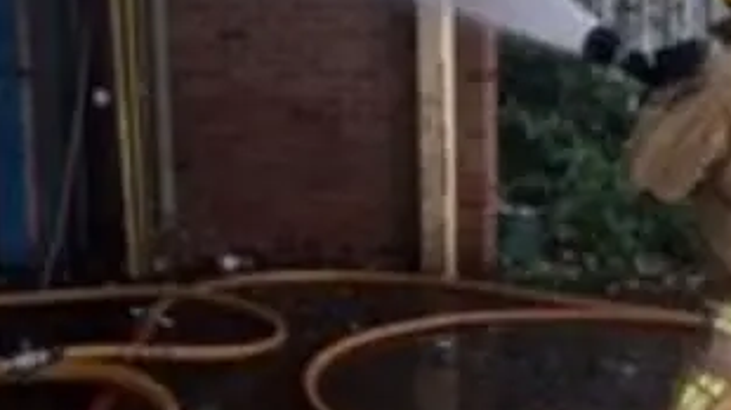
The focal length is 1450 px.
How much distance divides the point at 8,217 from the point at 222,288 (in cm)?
111

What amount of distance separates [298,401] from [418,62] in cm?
203

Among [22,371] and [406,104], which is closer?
[22,371]

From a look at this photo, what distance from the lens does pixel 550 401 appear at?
14.4 ft

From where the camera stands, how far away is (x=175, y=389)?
4394mm

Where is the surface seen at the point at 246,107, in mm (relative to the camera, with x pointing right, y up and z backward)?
(-514, 422, -6260)

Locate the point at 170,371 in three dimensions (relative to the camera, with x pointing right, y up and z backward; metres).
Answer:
(-0.60, -0.51, -4.52)

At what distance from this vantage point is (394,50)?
6029mm

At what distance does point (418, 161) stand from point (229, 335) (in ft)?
4.38

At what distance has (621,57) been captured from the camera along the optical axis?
2.58m

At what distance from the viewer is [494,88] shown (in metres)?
6.08

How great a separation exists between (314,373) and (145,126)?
224 centimetres

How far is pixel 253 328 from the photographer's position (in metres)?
5.11

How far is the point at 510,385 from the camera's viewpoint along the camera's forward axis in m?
4.56

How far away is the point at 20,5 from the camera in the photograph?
5.92 metres

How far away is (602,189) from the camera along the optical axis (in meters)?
6.65

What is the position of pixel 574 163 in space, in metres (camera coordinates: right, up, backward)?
(0.98, 0.19, -6.80)

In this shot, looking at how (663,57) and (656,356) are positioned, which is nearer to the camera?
(663,57)

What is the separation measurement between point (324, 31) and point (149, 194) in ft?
3.38

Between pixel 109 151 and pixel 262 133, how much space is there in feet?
2.21

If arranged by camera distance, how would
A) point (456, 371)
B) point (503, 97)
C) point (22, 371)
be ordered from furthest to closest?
point (503, 97) > point (456, 371) > point (22, 371)

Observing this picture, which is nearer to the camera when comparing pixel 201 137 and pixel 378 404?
pixel 378 404

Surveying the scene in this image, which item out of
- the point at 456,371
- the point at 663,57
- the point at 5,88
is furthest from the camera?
the point at 5,88
